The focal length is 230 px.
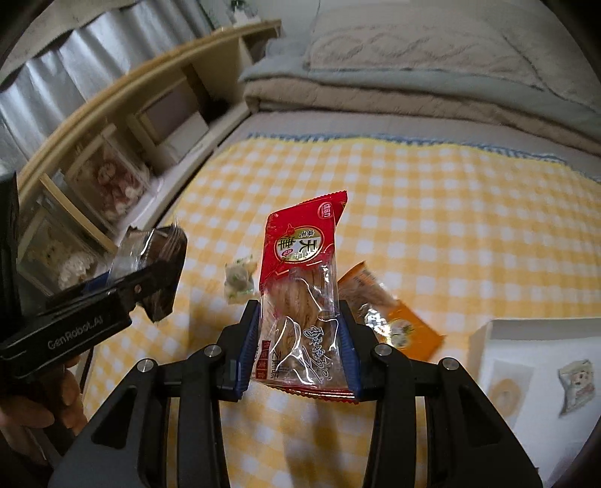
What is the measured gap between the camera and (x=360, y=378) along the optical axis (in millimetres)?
64

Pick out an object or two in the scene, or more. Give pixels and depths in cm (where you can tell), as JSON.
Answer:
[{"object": "white box", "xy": [541, 360]}, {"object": "orange packet", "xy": [404, 327], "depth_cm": 17.1}, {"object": "red snack packet", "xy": [301, 285]}, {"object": "small green-white sweet", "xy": [239, 280], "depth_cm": 25.9}]

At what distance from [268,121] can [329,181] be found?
1.136ft

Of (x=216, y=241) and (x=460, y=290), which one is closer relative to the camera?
(x=460, y=290)

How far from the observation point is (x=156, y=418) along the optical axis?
0.04 meters

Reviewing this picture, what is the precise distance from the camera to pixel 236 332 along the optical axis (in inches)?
3.38

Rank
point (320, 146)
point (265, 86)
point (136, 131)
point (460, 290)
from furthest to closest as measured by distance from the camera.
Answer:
point (265, 86) → point (136, 131) → point (320, 146) → point (460, 290)

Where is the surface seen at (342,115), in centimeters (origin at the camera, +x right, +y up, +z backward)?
(11.0, 31.3, -48.5)

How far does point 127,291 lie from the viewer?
100 mm

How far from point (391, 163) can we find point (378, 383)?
1.073 feet

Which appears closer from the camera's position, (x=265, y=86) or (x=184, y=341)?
(x=184, y=341)

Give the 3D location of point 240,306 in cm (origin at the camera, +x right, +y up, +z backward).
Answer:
(-6.1, -6.7, -24.5)

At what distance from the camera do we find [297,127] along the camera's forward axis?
0.49 meters

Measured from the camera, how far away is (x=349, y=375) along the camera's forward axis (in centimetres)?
7.2

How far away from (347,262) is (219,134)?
0.49 m

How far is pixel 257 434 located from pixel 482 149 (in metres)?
0.49

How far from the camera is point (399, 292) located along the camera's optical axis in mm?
212

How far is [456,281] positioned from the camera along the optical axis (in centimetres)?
19.3
